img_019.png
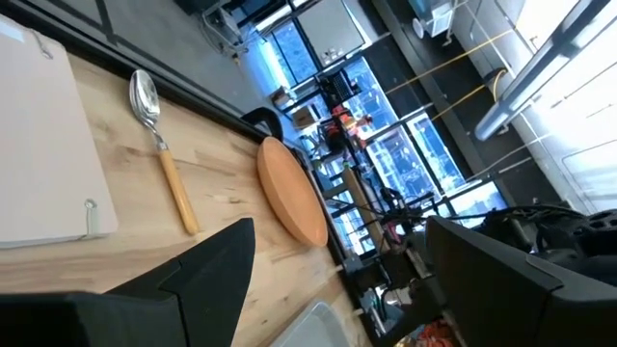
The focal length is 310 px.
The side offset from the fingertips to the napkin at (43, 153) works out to 19.6 centimeters left.
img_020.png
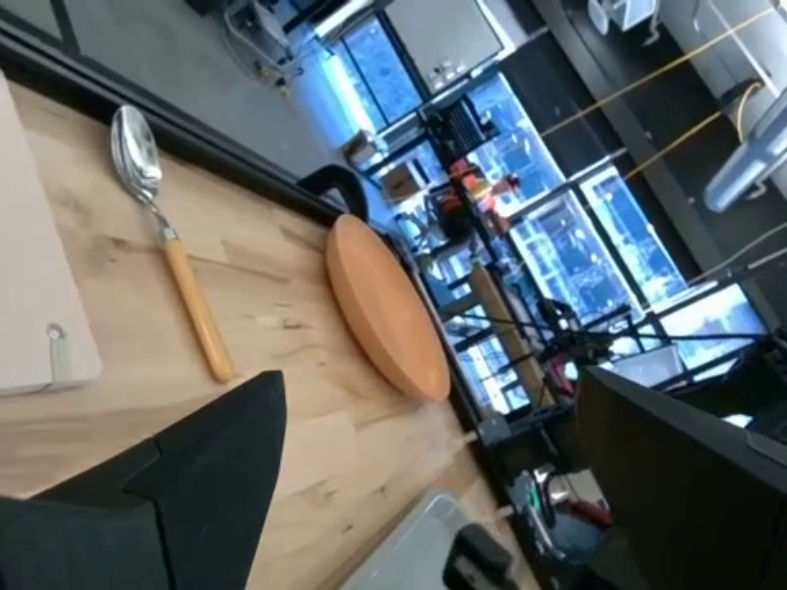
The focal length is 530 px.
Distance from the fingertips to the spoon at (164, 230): 28.7 centimeters.
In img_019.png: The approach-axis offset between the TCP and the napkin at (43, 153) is 10.9 centimeters.
